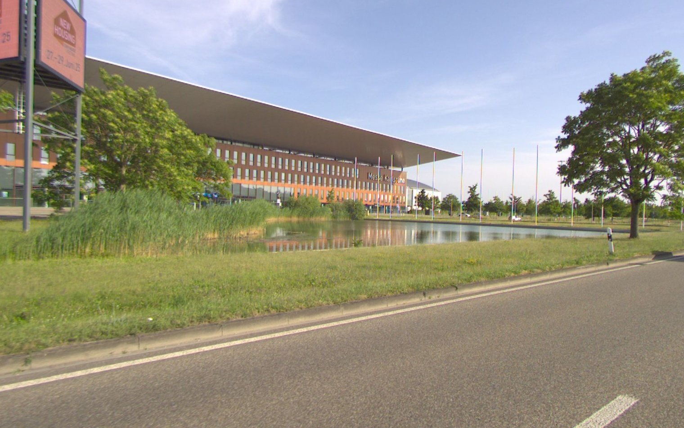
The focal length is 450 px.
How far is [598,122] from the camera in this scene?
116 feet

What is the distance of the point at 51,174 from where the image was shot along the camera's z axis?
33059mm

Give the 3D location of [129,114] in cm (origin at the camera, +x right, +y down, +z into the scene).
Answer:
(-1827, -825, 3835)

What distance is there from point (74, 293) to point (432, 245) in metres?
15.6

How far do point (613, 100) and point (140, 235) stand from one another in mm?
31626

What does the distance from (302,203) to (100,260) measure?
62.4 m

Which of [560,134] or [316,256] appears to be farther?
[560,134]

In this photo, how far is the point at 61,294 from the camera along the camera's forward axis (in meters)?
8.57

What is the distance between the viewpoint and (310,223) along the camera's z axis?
76988 millimetres

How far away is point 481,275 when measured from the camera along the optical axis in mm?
9740

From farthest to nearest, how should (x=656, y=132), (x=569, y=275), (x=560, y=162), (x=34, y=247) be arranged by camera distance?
(x=560, y=162), (x=656, y=132), (x=34, y=247), (x=569, y=275)

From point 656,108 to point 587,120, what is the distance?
19.4 feet

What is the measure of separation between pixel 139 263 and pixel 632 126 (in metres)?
33.4

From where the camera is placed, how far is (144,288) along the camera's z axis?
965 cm

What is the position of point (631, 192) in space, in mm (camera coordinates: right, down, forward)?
(19966, -1400, 30889)

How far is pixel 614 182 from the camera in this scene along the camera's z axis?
31.9 meters

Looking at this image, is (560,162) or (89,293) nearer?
(89,293)

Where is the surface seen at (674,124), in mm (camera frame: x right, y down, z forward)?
(24577, -6350, 33097)

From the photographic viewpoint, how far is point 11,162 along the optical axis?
77.1 metres

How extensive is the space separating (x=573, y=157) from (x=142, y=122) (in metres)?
32.5

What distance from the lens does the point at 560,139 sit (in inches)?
1436

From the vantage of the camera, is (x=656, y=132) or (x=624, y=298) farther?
(x=656, y=132)

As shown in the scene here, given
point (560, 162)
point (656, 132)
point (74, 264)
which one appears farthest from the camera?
point (560, 162)
